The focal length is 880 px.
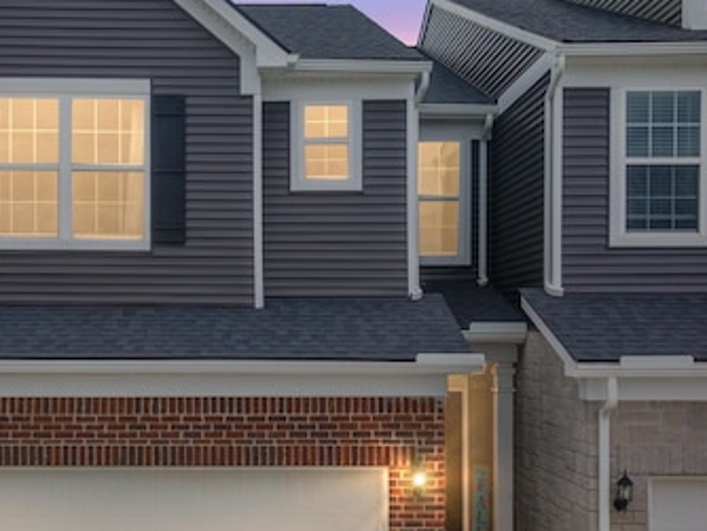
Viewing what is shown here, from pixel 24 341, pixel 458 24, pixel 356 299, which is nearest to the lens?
pixel 24 341

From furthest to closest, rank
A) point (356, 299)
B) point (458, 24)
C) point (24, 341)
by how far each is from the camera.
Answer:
point (458, 24) > point (356, 299) > point (24, 341)

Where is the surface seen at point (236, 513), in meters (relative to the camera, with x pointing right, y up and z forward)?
(-1.22, -2.58, 8.94)

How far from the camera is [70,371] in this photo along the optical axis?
8398 mm

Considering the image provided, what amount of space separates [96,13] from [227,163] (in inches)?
89.6

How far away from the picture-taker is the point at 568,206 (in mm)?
10502

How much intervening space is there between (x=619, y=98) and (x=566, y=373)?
3.53 meters

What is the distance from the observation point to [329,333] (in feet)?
31.1

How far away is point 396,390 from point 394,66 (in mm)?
4038

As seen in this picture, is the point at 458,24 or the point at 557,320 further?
the point at 458,24

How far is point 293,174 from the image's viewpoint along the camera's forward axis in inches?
427

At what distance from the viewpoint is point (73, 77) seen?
9.92 meters

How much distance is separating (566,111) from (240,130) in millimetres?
3746

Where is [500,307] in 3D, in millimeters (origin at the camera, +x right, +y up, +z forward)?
(1871, -562, 11615)

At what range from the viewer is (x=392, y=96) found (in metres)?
11.0

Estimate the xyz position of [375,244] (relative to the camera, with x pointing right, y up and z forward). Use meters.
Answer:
(0.25, 0.25, 10.84)

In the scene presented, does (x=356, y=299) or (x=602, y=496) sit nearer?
(x=602, y=496)

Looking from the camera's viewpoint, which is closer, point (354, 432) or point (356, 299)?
point (354, 432)

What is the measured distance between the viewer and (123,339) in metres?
8.90

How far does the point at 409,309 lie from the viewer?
1034 cm

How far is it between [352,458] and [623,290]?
380 centimetres

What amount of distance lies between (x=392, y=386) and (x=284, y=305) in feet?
6.24

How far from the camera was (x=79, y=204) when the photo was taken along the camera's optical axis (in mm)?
9949
